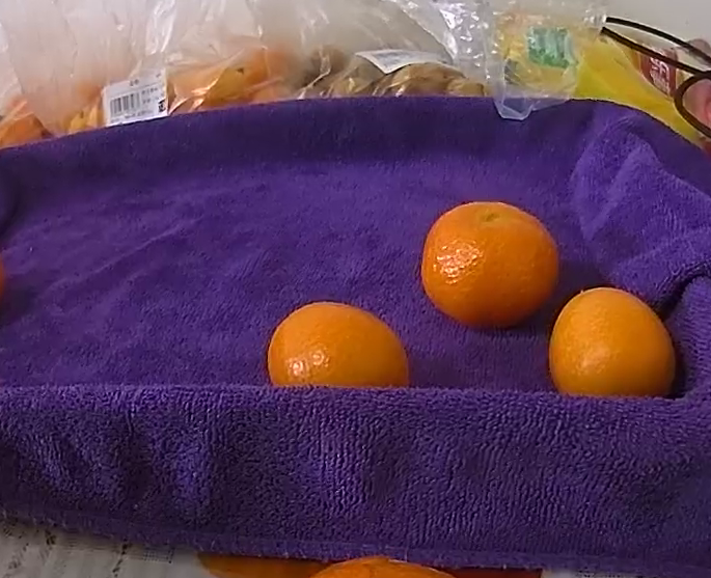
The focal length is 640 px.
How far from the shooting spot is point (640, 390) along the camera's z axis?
13.7cm

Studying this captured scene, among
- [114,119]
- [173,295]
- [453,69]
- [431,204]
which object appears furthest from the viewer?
[114,119]

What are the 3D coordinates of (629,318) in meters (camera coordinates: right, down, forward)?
(0.066, 0.004, 0.146)

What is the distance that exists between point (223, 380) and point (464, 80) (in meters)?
0.229

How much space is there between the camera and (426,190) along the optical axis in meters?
0.275

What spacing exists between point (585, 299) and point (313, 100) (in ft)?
0.607

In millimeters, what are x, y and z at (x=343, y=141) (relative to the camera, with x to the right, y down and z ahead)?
(-6, -70, 298)

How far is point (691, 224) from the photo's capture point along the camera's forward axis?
0.175 m

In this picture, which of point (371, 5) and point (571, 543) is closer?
point (571, 543)

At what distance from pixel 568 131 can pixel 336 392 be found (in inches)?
7.75

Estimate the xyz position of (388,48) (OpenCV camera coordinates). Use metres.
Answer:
(0.017, -0.144, 0.361)

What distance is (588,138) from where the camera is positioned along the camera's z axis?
0.260 m

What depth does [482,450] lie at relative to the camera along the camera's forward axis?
11.7 cm

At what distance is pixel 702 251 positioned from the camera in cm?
15.2

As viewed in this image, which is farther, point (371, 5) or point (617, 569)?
point (371, 5)

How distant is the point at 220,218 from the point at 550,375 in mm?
165

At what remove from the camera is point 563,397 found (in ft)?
0.383

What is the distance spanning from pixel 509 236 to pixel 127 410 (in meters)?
0.112

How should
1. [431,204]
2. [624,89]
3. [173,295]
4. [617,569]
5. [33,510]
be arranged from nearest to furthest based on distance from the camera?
[617,569]
[33,510]
[173,295]
[431,204]
[624,89]

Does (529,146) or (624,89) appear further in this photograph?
(624,89)

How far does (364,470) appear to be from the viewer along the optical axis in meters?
0.122

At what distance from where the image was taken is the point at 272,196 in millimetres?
284

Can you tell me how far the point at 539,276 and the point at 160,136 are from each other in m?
0.213
